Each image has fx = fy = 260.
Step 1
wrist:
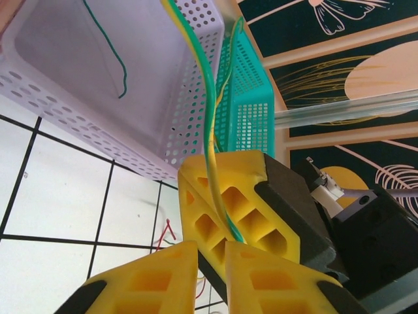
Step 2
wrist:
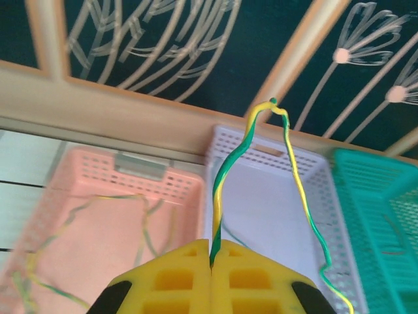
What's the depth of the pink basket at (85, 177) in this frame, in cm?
~42.0 cm
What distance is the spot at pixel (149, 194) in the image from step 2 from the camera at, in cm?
~44.7 cm
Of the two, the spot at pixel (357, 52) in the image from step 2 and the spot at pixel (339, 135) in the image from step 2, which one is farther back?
The spot at pixel (339, 135) in the image from step 2
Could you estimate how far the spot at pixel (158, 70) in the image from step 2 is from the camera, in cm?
~40.7 cm
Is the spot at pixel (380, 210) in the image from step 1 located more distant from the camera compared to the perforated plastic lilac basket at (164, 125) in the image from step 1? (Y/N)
N
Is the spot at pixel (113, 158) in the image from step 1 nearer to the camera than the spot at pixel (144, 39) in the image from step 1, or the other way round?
The spot at pixel (113, 158) in the image from step 1
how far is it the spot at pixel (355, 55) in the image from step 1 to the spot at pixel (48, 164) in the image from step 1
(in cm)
~62.9 cm
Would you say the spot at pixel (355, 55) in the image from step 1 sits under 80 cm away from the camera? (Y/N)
Y
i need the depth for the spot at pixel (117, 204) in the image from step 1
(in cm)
~33.5 cm
